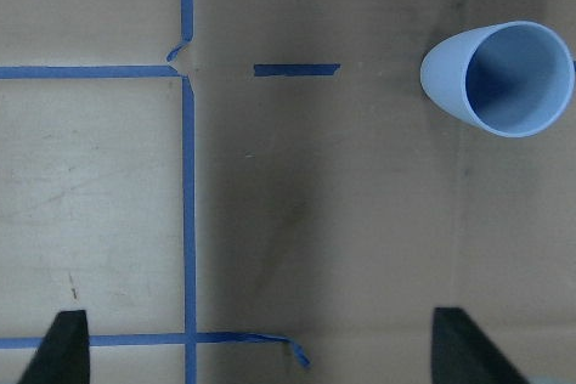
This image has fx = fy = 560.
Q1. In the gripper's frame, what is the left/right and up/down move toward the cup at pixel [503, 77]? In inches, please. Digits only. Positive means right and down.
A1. 8.6, -2.2

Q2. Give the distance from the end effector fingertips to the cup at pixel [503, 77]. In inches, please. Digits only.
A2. 14.8

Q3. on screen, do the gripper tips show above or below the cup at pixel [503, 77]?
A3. below

